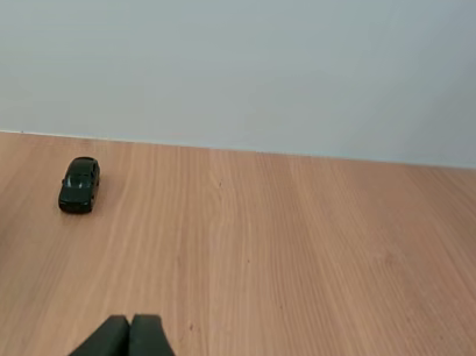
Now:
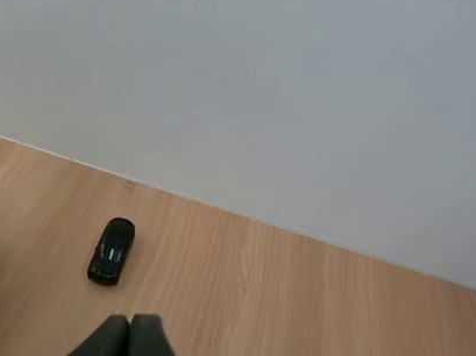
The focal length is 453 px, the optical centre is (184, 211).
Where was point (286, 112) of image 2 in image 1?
[216, 22]
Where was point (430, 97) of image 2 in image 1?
out of view
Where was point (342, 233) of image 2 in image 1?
[299, 139]
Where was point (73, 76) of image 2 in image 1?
[9, 37]
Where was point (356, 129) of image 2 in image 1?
[283, 23]
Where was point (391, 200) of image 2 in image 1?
[334, 90]
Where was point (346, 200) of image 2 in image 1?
[293, 102]
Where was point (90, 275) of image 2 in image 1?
[61, 206]
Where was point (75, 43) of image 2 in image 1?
[4, 1]
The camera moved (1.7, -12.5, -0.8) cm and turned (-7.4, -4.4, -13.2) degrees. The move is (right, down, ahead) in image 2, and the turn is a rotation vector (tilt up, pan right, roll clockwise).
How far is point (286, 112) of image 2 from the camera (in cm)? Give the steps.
Same point in image 1: (216, 22)
Lens distortion: small
With the camera's turn undone = (216, 22) rotated by (7.4, 4.4, 13.2) degrees = (307, -36)
Shift in y = -36 - 112 = -148 px
Pixels from centre = -36 - 211 = -247 px
Depth = (focal length × move down - pixels from centre × move ahead) / shift = (453 × (-12.5) - (-247) × (-0.8)) / (-148) = (-5662.5 - 197.6) / (-148) = -5860.1 / (-148) = 39.6 cm
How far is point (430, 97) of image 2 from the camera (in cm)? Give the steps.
Same point in image 1: out of view, so can't triangulate
Depth by eye ≈ 35.6 cm
